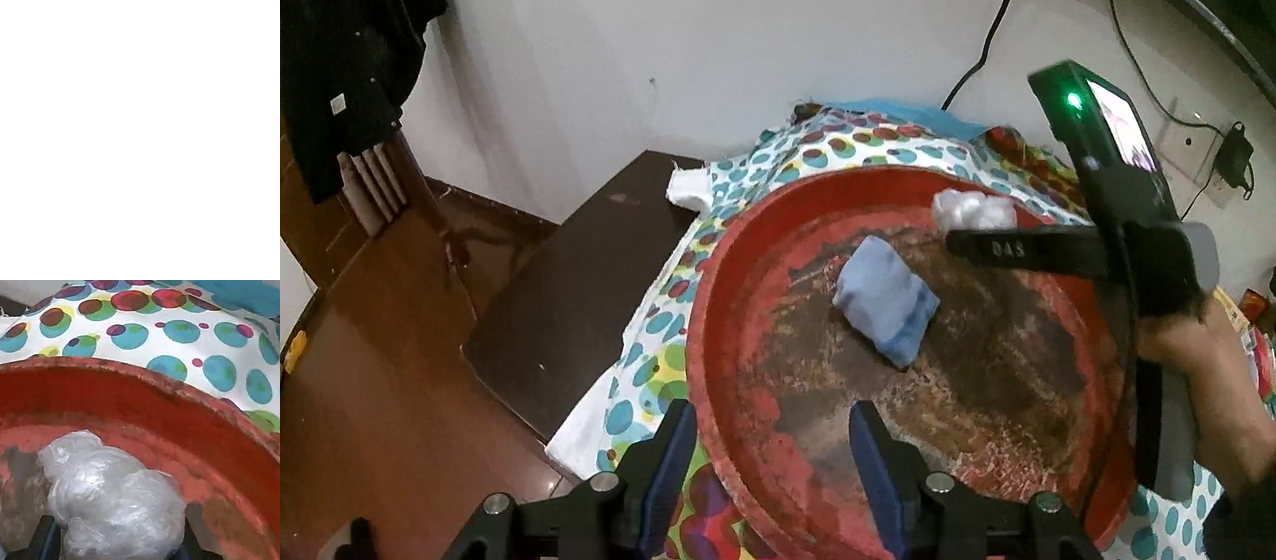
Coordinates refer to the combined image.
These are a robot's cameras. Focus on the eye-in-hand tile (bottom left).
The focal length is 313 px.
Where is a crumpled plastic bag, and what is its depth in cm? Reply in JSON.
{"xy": [113, 502], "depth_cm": 9.6}
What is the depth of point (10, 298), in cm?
54.8
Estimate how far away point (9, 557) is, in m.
0.086
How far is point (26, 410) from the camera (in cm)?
19.1
